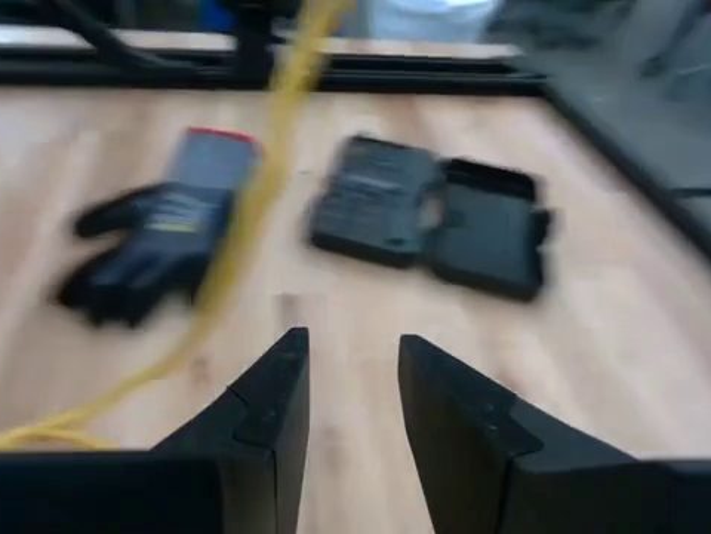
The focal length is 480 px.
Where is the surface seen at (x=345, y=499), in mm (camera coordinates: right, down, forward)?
(-5, 116, 240)

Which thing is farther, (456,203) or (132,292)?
(456,203)

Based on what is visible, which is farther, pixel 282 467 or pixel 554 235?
pixel 554 235

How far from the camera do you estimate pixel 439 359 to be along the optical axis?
9.1 cm

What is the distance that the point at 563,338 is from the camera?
13.46 inches

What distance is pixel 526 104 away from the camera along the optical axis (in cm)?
62.3

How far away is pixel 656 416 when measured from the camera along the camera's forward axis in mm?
307

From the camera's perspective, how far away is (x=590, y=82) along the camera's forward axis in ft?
9.499

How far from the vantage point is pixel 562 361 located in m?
0.327

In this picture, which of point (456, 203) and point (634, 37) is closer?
point (456, 203)

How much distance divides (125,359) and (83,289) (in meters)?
0.054

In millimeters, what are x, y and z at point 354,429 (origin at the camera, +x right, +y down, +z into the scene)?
(-1, 91, 269)

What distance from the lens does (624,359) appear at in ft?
1.105

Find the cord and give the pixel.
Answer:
[237, 223]

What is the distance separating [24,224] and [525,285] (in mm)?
377

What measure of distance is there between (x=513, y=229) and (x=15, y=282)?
383mm

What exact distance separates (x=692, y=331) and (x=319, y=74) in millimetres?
445

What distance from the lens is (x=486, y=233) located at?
40.9 cm
